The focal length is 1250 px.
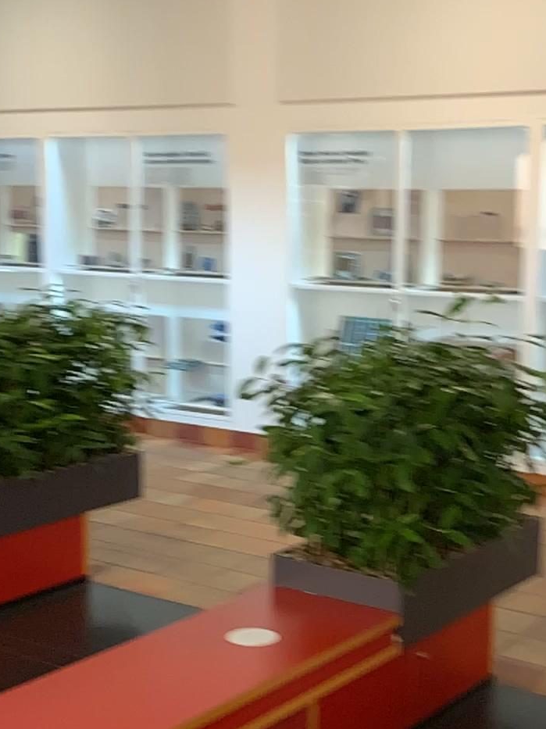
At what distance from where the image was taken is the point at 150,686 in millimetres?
3228

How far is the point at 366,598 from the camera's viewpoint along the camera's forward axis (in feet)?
12.8

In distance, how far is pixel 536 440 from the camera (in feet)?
14.2

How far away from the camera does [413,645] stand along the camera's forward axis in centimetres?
387

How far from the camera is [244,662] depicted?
11.1ft

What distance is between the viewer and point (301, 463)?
12.9ft

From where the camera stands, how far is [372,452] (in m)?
3.76
